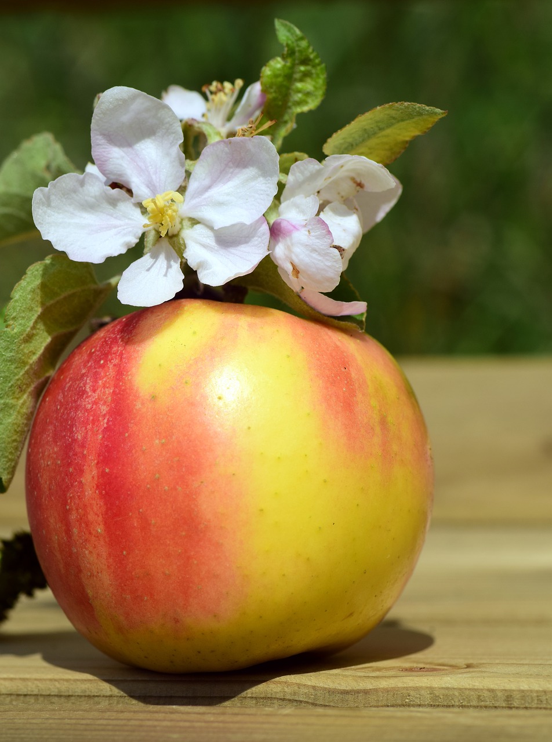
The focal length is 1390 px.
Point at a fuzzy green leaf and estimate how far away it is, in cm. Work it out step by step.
Position in the image: (290, 297)
Opposite edges: (235, 278), (363, 328)
Size in the image = √((363 − 235)² + (328 − 278)²) = 137 px
True size ≈ 2.6 cm
Depth = focal length × true size ÷ size in the image = 1390 × 2.6 ÷ 137 = 26.4 cm
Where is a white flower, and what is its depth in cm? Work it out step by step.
Position in the image: (157, 188)
Opposite edges: (37, 190), (262, 214)
Size in the image = √((262 − 37)² + (214 − 190)²) = 226 px
True size ≈ 4.1 cm
Depth = focal length × true size ÷ size in the image = 1390 × 4.1 ÷ 226 = 25.2 cm
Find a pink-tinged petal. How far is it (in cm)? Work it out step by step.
Position in the image: (138, 142)
Opposite edges: (108, 90), (163, 192)
Size in the image = √((163 − 108)² + (192 − 90)²) = 116 px
True size ≈ 2.1 cm
Depth = focal length × true size ÷ size in the image = 1390 × 2.1 ÷ 116 = 25.2 cm
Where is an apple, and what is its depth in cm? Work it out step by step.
Position in the image: (225, 487)
Opposite edges: (26, 498), (430, 472)
Size in the image = √((430 − 26)² + (498 − 472)²) = 405 px
True size ≈ 7.1 cm
Depth = focal length × true size ÷ size in the image = 1390 × 7.1 ÷ 405 = 24.4 cm
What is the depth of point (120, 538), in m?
0.242
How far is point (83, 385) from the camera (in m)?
0.253
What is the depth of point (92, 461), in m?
0.245
